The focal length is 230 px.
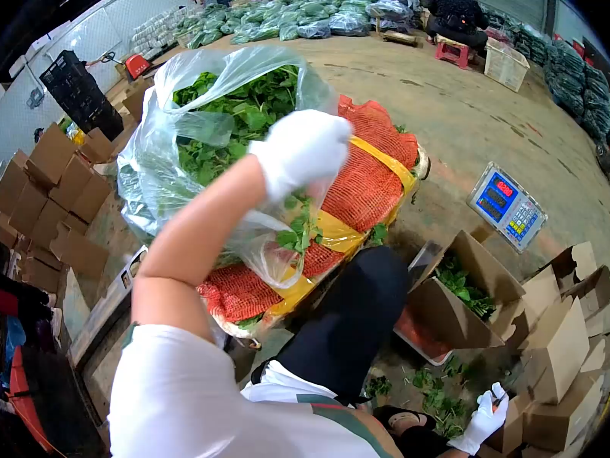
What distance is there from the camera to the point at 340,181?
469 mm

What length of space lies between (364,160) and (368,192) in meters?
0.085

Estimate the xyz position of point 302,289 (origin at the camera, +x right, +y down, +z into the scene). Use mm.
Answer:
(-5, 117, 442)

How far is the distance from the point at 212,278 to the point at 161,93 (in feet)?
1.260

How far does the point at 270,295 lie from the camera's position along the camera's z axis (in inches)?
17.23

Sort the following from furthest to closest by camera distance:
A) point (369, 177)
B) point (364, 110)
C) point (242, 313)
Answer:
point (364, 110) > point (369, 177) > point (242, 313)

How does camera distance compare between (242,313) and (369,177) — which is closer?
(242,313)

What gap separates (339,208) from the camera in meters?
0.456

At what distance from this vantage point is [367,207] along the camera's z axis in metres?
0.444

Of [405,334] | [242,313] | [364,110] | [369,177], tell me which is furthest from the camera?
[405,334]

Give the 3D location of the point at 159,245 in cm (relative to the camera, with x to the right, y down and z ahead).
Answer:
(-15.0, 1.6, 20.8)

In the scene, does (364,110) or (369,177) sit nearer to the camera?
(369,177)

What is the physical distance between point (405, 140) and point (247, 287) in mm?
491

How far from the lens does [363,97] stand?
1.134 m

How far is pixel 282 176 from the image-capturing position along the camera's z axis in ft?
0.655

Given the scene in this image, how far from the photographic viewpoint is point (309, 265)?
1.450 ft

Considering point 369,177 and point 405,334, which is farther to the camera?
point 405,334

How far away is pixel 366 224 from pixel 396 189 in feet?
0.332

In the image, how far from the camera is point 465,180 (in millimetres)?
858

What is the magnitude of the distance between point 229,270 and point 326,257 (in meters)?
0.208

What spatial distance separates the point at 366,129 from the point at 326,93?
12.8 cm

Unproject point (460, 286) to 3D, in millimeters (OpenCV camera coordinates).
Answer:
(387, 140, 475)

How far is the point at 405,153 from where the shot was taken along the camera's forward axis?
0.487 meters
